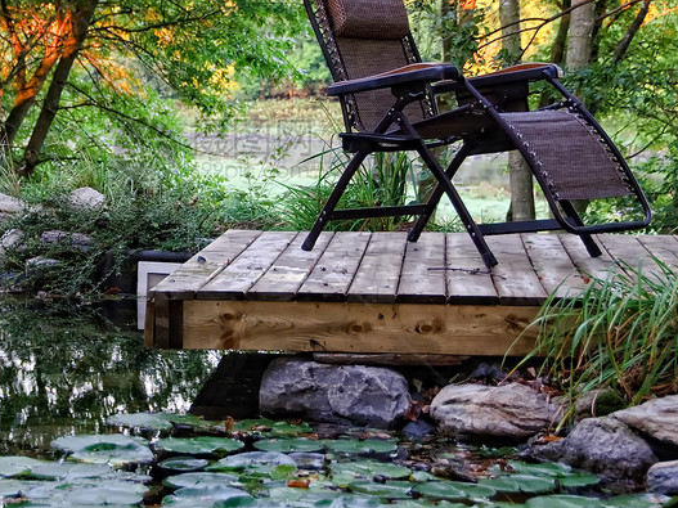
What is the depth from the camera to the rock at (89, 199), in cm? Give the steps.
Edge pixels: (68, 197), (105, 202)
True size across the line of sight ~ 24.1 cm
Apparent size = sqrt((105 - 68)**2 + (202 - 197)**2) = 37 px
Focal length ~ 930 px
Depth = focal length * true size / apparent size = 930 * 24.1 / 37 = 605.8 cm
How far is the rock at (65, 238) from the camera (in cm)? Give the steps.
Edge pixels: (40, 234), (93, 244)
True size across the line of sight ~ 30.3 cm
Apparent size = sqrt((93 - 40)**2 + (244 - 234)**2) = 54 px
Depth = focal length * true size / apparent size = 930 * 30.3 / 54 = 521.8 cm
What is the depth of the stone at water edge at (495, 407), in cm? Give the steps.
Edge pixels: (429, 408), (561, 408)
True size across the line of sight ~ 36.1 cm
Apparent size = 561 - 429 = 132 px
Depth = focal length * true size / apparent size = 930 * 36.1 / 132 = 254.3 cm
